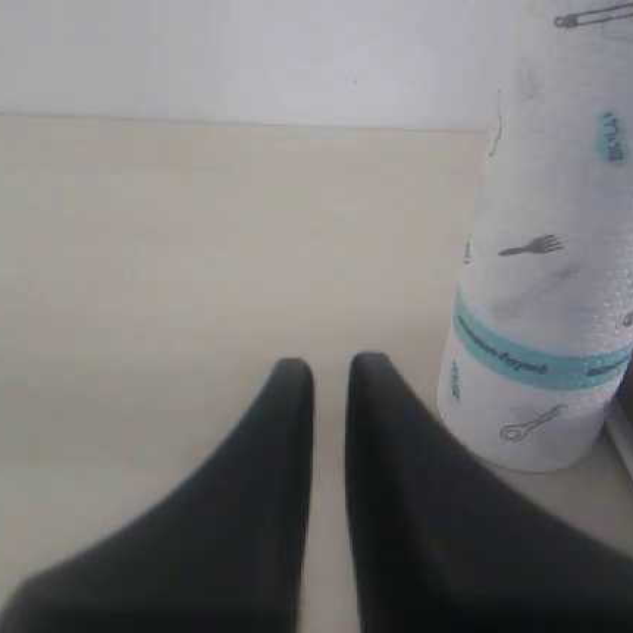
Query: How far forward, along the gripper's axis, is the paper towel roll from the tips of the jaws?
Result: Approx. 5.9 inches.
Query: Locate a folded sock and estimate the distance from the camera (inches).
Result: I can't find the folded sock in this picture.
